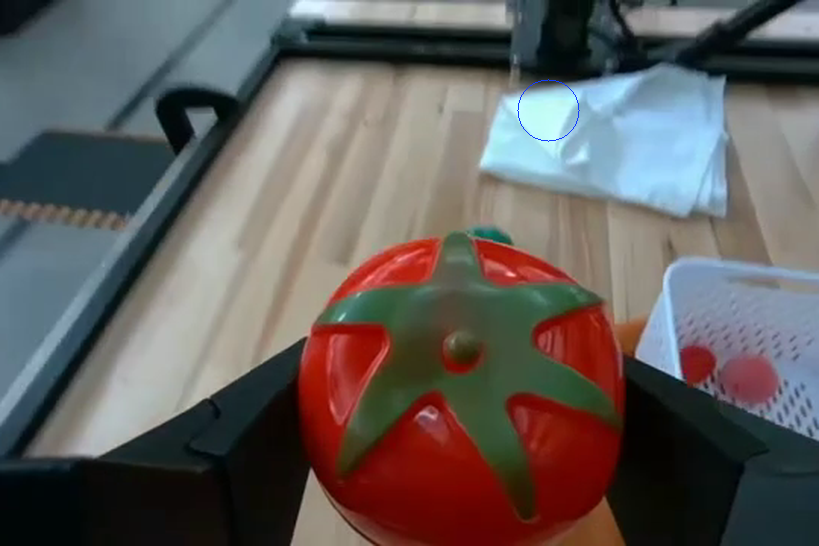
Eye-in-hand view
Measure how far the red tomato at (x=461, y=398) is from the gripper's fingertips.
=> 38 millimeters
